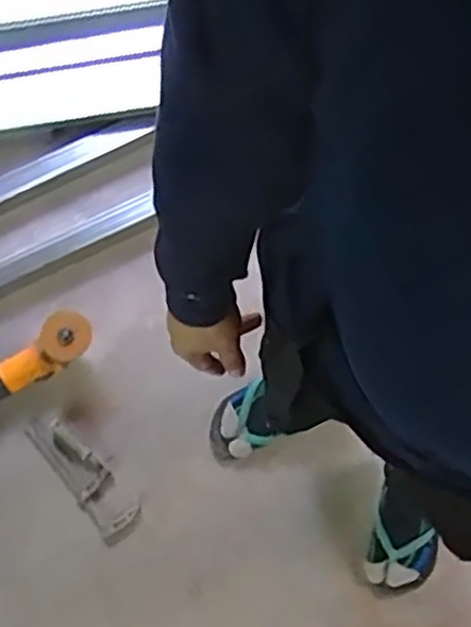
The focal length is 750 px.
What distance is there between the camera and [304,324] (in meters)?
0.57

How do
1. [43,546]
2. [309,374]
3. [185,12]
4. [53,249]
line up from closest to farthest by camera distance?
[185,12] → [309,374] → [43,546] → [53,249]

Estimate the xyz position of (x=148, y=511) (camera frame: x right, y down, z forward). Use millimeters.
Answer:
(-151, 343, 1296)

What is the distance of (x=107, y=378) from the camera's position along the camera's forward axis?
1.36m

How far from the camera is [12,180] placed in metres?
1.43

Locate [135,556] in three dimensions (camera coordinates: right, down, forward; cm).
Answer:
(-17.1, 41.6, 128.1)

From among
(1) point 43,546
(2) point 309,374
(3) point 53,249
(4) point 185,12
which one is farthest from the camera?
(3) point 53,249

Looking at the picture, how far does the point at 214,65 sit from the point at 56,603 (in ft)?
3.59

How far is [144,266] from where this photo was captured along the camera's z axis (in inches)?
56.70

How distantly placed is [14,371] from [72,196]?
364 mm

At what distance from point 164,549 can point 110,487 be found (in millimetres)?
142

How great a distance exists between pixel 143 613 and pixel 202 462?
269 millimetres

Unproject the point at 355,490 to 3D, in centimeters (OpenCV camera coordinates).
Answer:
(20.4, 30.2, 128.5)

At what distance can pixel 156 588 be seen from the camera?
1.27 meters

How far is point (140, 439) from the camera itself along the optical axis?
1334 millimetres

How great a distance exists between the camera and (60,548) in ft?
4.13

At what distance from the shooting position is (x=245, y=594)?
50.48 inches

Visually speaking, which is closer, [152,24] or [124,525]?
[124,525]

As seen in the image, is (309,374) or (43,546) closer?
(309,374)

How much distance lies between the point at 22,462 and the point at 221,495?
0.35m

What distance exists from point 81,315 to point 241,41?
107.4cm

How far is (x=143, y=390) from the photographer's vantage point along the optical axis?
4.482 feet
